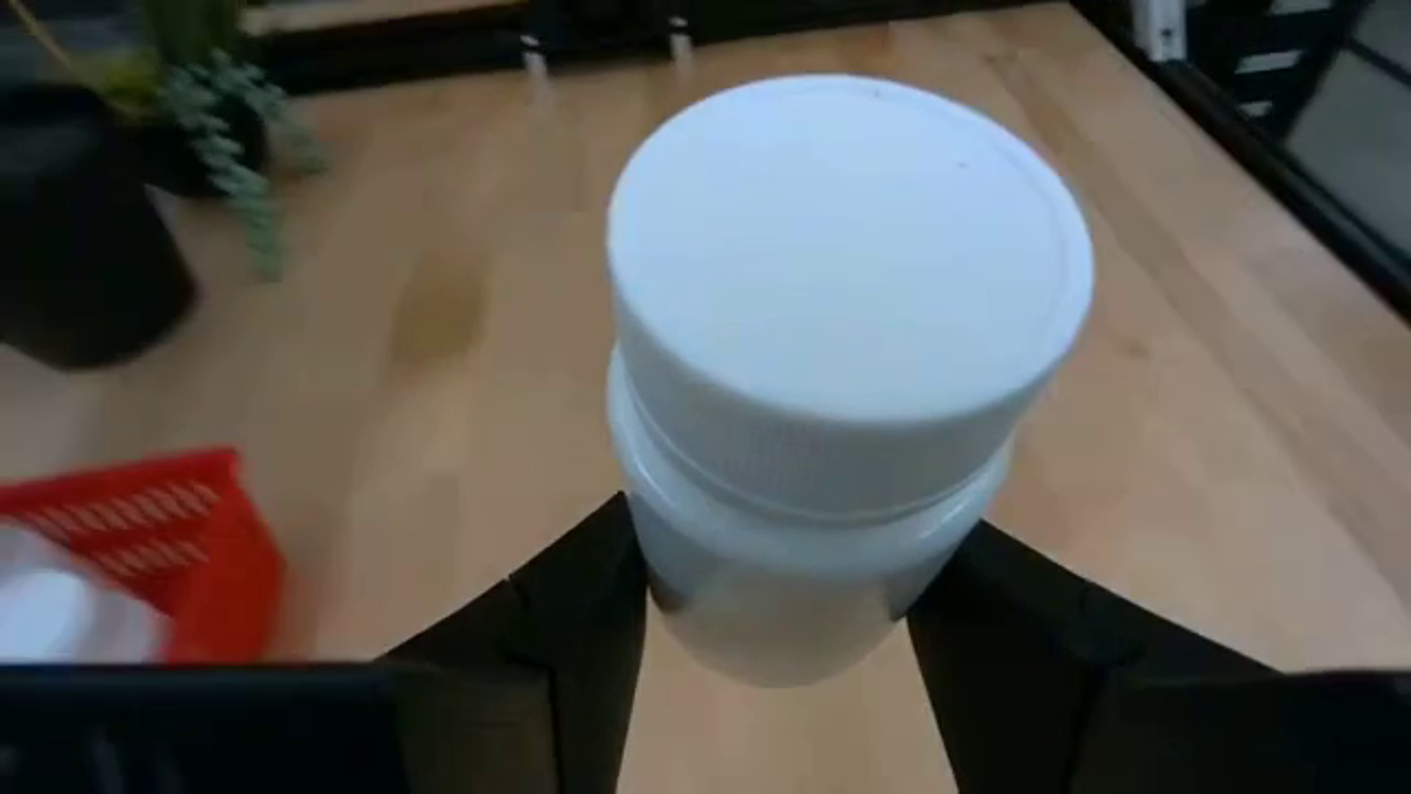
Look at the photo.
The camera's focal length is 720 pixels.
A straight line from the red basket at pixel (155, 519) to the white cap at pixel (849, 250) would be 30.5 centimeters long.
